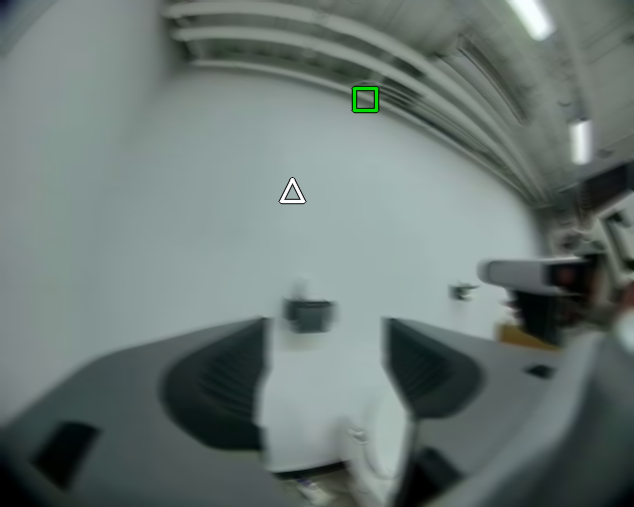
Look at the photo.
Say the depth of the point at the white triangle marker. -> Approx. 0.786 metres.
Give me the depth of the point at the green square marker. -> Approx. 1.018 metres.
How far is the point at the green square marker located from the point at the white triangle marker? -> Approx. 1.029 metres.
